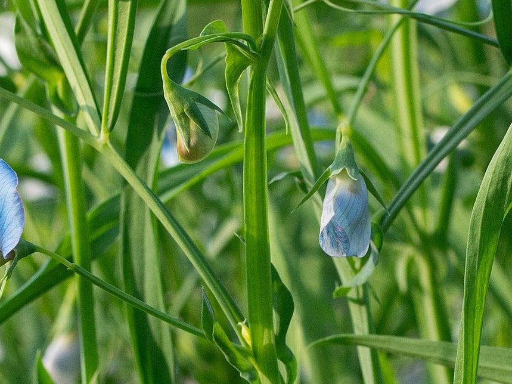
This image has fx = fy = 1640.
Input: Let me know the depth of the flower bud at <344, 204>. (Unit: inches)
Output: 8.9
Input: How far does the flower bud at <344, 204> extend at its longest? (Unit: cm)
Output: 1.8
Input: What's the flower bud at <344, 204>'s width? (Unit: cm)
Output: 0.6
